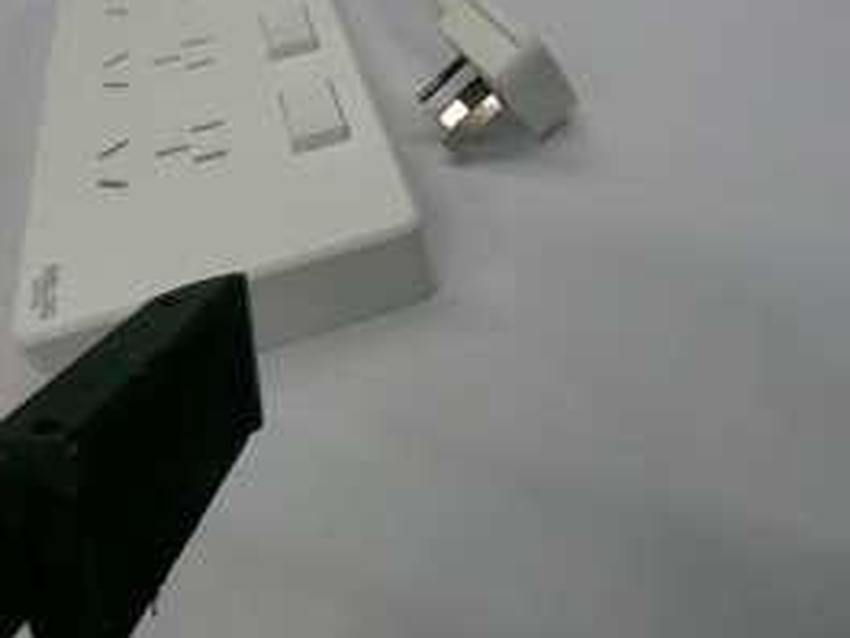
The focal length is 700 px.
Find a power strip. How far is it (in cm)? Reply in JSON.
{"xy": [214, 169], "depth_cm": 16.7}
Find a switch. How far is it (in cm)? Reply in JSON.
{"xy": [313, 117], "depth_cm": 17.6}
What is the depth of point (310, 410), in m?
0.15
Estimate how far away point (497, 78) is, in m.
0.18
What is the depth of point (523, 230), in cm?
18.2
